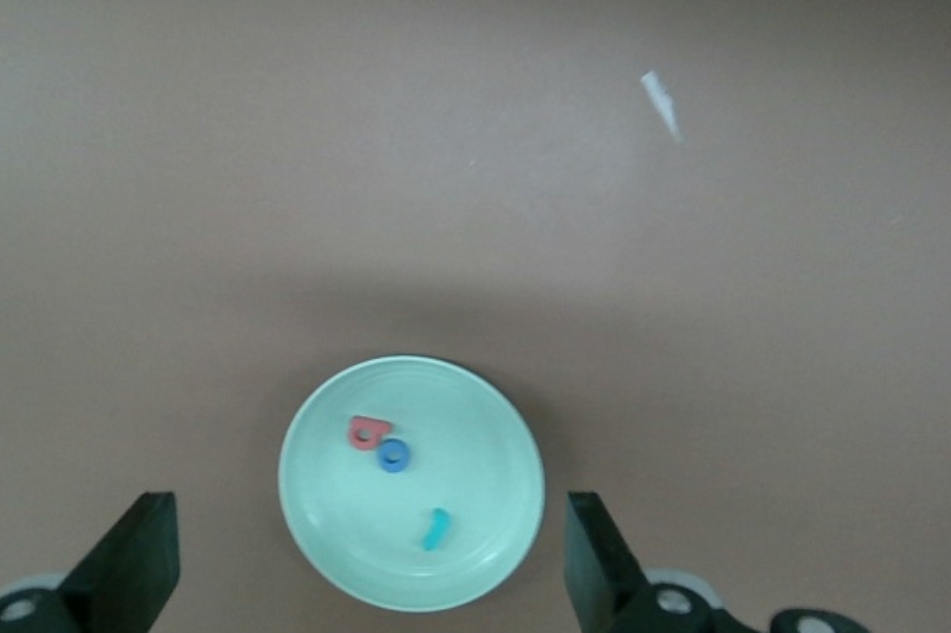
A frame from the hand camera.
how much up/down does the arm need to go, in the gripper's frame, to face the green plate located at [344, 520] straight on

Nudge it 0.174 meters down.

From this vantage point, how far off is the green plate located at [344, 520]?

Depth: 0.514 meters.

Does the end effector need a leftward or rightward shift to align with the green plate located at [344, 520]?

From what I can see, left.

